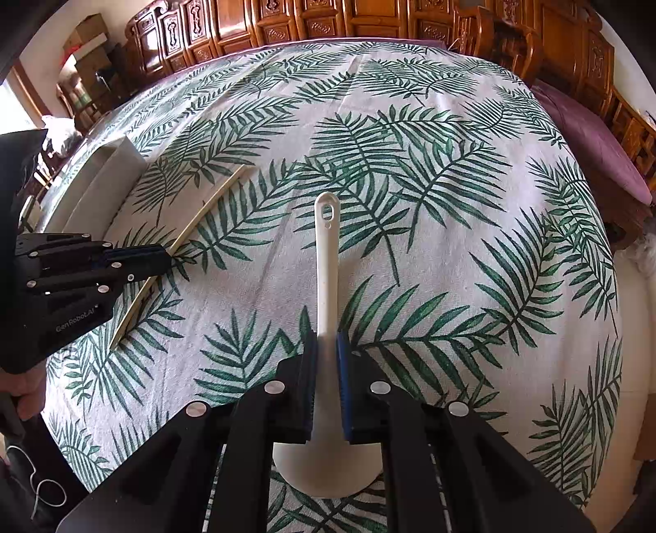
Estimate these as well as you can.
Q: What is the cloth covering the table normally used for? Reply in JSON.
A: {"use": "covering and protecting a table"}
Q: what is distance of the white spoon @ (327, 262) to the camera
A: The camera is 138 mm from the white spoon @ (327, 262).
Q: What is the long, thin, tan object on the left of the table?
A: It is a thin wooden stick that looks like a chopstick.
Q: How far does the chopstick @ (202, 211) lie from the point of view of this shot?
A: The chopstick @ (202, 211) sits about 182 mm away.
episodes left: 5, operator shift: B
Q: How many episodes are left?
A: 5 episodes
Q: In terms of distance to the camera, which is greater: the spot at pixel (344, 103) or the spot at pixel (266, 367)?
A: The farther one is the spot at pixel (344, 103).
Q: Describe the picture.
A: A gripper reaches over a white spoon on a table covered with a leaf-print cloth, with a thin wooden stick to the left and carved wooden seating behind.
